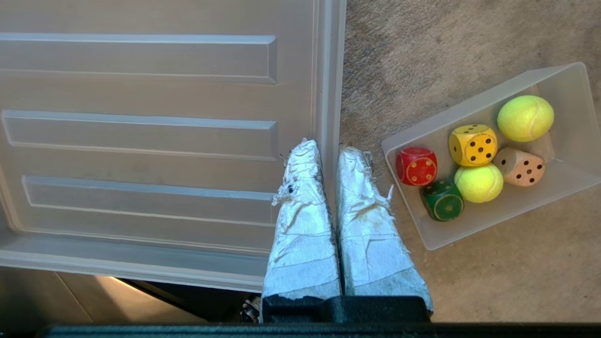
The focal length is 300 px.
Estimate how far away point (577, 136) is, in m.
0.412
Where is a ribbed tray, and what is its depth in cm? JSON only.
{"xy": [141, 141], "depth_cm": 26.1}
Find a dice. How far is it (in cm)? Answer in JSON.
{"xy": [472, 144], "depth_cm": 42.0}
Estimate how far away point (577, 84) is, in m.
0.371
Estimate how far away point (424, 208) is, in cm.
49.6
